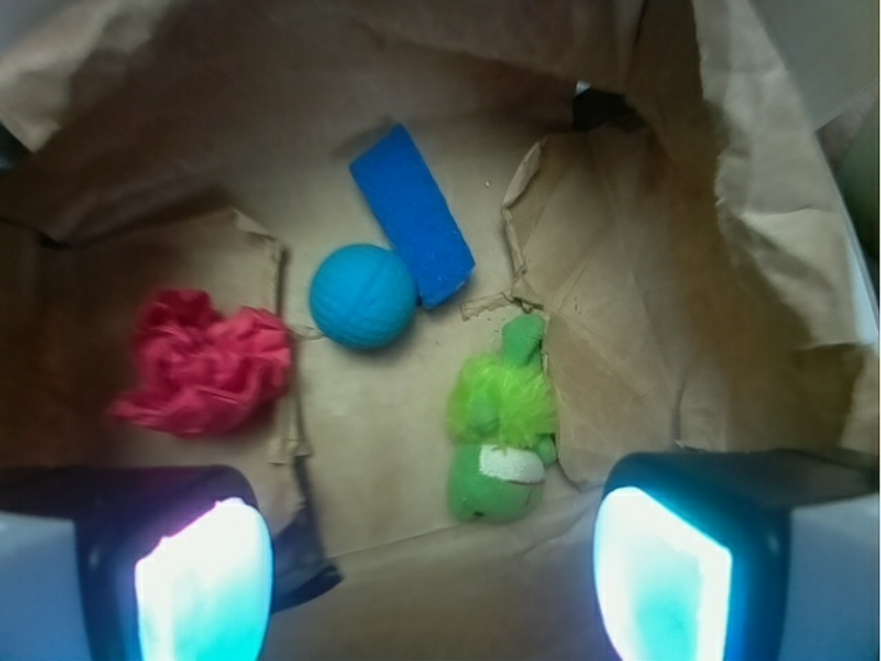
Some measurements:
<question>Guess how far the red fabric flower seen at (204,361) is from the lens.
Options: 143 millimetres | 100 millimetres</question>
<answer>143 millimetres</answer>
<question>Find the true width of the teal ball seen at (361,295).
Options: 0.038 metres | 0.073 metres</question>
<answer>0.038 metres</answer>
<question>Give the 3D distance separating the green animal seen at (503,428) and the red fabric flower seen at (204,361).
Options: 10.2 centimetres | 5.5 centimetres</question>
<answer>10.2 centimetres</answer>
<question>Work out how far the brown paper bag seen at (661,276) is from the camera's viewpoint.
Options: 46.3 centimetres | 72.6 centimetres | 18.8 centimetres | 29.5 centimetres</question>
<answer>18.8 centimetres</answer>
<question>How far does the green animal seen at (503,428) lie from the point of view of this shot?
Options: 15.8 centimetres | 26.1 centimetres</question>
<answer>15.8 centimetres</answer>
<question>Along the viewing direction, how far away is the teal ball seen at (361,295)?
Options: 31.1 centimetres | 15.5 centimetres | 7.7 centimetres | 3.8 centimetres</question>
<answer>15.5 centimetres</answer>
